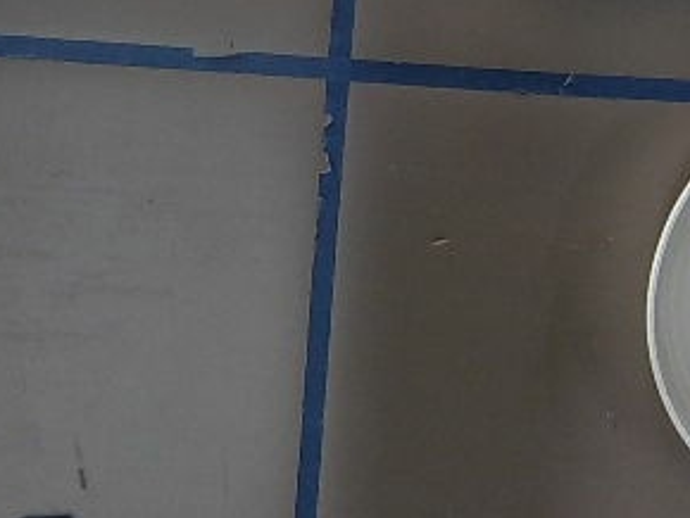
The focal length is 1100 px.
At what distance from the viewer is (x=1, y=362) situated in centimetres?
50.0

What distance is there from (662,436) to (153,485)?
0.758ft

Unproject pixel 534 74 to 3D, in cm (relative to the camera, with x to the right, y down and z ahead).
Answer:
(8.3, -8.0, 47.7)

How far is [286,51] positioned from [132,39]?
68mm

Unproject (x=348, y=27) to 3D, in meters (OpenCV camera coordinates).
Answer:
(0.002, -0.101, 0.471)

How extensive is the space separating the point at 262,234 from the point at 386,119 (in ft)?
0.245

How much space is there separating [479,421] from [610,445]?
60 millimetres

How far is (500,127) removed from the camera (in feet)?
1.578

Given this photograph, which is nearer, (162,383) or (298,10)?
(298,10)

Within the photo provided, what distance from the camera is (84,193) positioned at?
0.485m

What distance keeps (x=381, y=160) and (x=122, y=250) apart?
0.122m

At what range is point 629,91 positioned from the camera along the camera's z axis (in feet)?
1.570

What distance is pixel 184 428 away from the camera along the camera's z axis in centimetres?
50.7

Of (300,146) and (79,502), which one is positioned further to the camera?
(79,502)

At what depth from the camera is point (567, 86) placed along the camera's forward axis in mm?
478

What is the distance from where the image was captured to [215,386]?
503 millimetres

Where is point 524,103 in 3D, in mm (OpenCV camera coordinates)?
(79, -68, 479)

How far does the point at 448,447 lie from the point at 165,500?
13.1cm

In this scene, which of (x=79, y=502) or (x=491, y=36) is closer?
(x=491, y=36)

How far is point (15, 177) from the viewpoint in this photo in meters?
0.483

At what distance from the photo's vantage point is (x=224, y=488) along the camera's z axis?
513 millimetres
